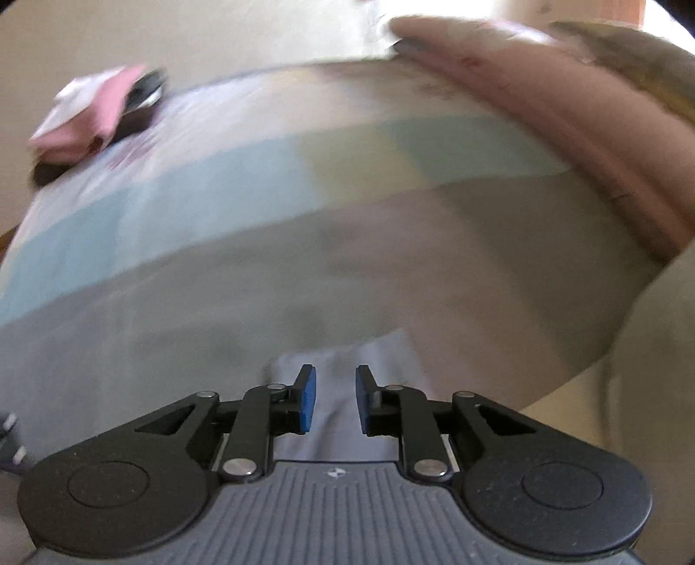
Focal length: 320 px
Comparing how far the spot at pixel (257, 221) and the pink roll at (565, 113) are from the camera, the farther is the pink roll at (565, 113).
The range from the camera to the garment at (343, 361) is nine inches.
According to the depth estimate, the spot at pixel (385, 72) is twenty-four inches from the camera.
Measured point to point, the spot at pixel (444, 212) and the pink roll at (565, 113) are twelve inches apart.
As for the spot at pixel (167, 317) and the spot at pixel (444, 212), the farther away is the spot at pixel (444, 212).
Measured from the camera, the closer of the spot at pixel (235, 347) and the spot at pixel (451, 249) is the spot at pixel (235, 347).
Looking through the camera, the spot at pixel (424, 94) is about twenty-one inches away.
